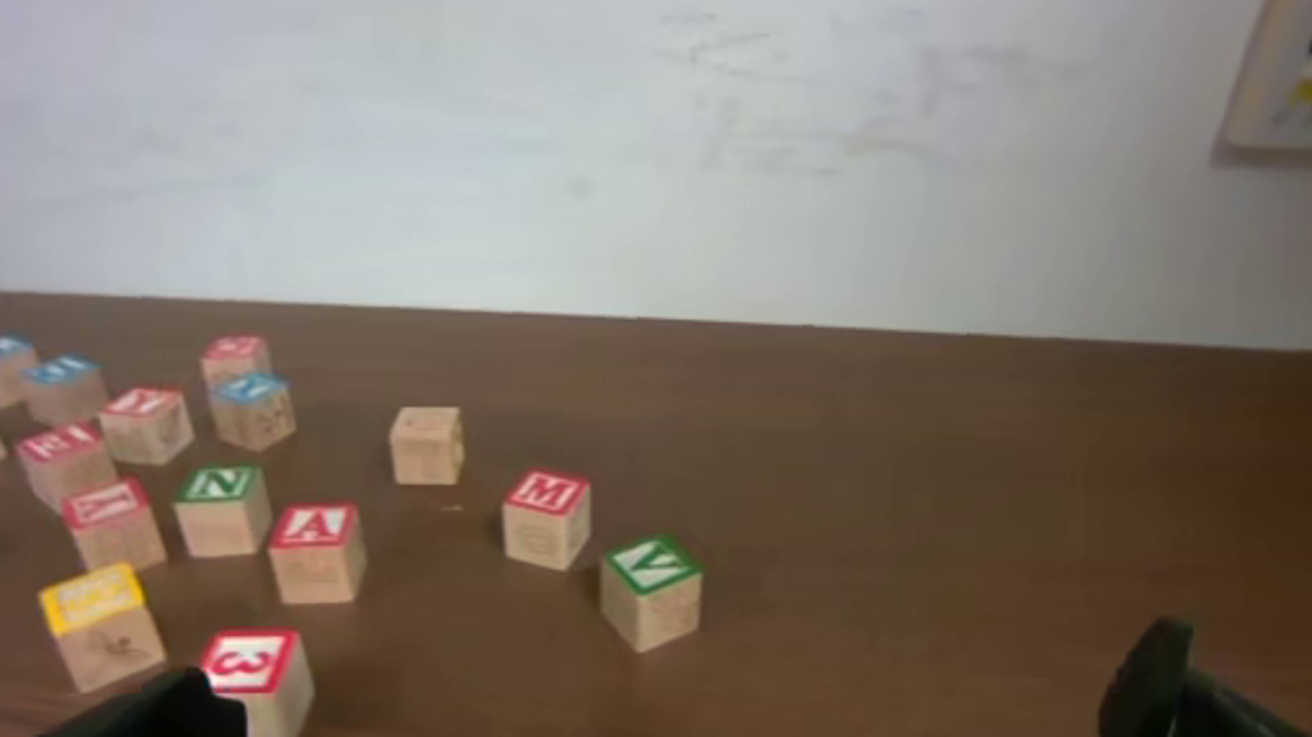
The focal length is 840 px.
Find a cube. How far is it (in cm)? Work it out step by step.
Pixel: (101, 622)
Edge pixels: (83, 577), (121, 675)
Size in pixels = sqrt((121 - 83)^2 + (675 - 577)^2) = 105 px
Actual size ≈ 4.0 cm
Distance from the camera = focal length * actual size / size in pixels = 840 * 4.0 / 105 = 32.0 cm
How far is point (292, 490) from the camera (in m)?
0.430
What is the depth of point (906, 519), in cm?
42.0
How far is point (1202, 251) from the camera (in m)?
0.590
